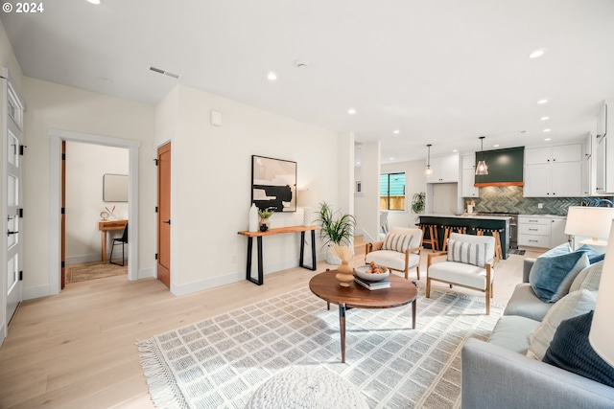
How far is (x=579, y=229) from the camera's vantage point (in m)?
2.82

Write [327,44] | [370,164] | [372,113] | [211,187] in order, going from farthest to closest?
[370,164] > [372,113] > [211,187] > [327,44]

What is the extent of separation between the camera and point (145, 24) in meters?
2.18

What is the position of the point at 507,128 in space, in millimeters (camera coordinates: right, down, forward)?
(3935, -1484, 5070)

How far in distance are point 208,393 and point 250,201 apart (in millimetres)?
2704

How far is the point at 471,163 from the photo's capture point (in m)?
7.40

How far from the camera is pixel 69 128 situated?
339 cm

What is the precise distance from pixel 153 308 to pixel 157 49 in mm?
2755

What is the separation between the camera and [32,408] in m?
1.56

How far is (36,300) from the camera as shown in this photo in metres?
3.14

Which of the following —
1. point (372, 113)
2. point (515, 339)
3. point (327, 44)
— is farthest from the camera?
point (372, 113)

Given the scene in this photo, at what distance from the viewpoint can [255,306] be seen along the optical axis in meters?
3.01

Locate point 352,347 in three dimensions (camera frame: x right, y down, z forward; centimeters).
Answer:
(39, 122, 221)

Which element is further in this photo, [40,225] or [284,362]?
[40,225]

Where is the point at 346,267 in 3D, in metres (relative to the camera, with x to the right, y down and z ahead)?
(0.37, 0.58, 2.38)

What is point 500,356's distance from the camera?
3.71 feet

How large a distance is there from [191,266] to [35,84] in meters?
2.91

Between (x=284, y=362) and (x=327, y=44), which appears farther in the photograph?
(x=327, y=44)

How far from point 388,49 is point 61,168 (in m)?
4.26

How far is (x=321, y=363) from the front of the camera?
6.49 ft

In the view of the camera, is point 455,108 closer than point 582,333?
No

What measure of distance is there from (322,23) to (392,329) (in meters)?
2.81

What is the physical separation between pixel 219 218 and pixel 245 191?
0.59 m
